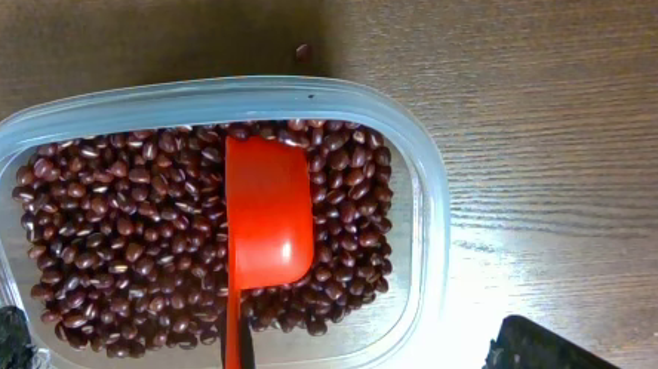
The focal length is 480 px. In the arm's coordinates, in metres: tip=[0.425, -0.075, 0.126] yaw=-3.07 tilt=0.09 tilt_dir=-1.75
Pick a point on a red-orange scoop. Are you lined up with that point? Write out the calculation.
Red-orange scoop: at (266, 166)
Going straight down, the gripper lands at: (263, 197)
Offset right in the image ~ 0.001 m
Offset up in the image ~ 0.008 m
Image right, in the arm's axes = (cos(yaw), sin(yaw)) = (cos(-3.07), sin(-3.07)) = (-0.997, -0.072)
Image up, in the arm's axes = (-sin(yaw), cos(yaw)) = (0.072, -0.997)
Move = offset right * image right + offset up * image up = 0.001 * (-0.997, -0.072) + 0.008 * (0.072, -0.997) = (0.000, -0.008) m
Target = tip + move = (0.425, -0.075) + (0.000, -0.008) = (0.425, -0.083) m
Length of the move = sqrt(0.000**2 + (-0.008)**2) = 0.008 m
Lined up (within 0.02 m)? 0.008 < 0.02, so yes
